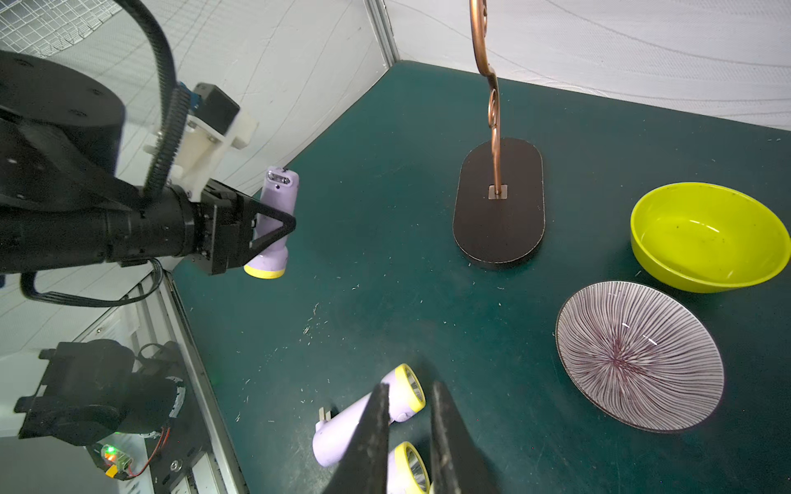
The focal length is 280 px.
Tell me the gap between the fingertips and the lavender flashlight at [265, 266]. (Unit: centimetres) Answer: 25.6
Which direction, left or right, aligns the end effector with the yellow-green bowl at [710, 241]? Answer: right
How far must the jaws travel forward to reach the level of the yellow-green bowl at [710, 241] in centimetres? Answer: 21.5
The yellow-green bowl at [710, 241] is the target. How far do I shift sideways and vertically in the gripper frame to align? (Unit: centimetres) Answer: right: 33.5 and down: 5.0
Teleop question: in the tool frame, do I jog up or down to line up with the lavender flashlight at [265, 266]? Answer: down
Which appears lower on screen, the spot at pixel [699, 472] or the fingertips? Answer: the spot at pixel [699, 472]
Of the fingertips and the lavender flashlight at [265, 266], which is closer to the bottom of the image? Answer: the fingertips
